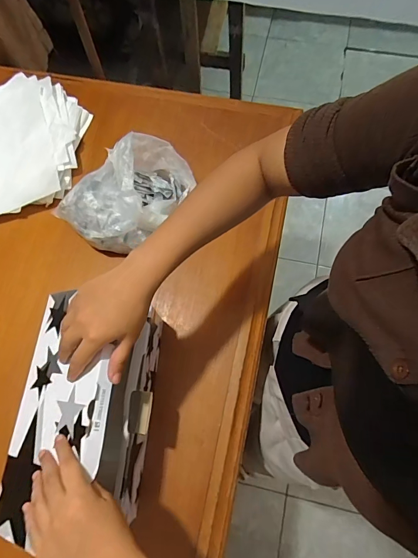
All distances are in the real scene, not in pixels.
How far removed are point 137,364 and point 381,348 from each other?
31.3 cm

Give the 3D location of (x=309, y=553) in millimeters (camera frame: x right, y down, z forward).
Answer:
(297, 816, 1079)

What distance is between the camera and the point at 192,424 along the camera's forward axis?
0.539 meters

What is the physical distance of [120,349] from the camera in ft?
1.289

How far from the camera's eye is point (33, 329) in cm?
62.8

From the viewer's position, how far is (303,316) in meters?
0.396

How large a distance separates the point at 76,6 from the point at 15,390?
103.4cm

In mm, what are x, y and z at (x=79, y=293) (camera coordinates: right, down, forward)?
(-140, 16, 392)

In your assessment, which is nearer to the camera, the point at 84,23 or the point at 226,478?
the point at 226,478

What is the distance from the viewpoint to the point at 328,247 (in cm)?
138.8

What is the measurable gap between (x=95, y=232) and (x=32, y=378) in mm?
243

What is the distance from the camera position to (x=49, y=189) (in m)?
0.643

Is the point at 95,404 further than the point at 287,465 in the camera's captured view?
No

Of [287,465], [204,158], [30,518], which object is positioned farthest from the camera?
[204,158]

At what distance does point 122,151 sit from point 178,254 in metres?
0.280

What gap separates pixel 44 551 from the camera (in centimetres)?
32.0

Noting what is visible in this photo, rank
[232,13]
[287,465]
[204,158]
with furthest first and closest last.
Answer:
[232,13], [204,158], [287,465]

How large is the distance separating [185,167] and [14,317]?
396mm

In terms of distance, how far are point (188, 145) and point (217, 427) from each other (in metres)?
0.504

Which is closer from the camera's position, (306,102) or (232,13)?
(232,13)

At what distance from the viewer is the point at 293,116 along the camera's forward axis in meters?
0.724

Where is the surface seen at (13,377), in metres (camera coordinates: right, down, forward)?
(-0.321, 0.163, 0.596)

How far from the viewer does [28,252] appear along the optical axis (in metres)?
0.658
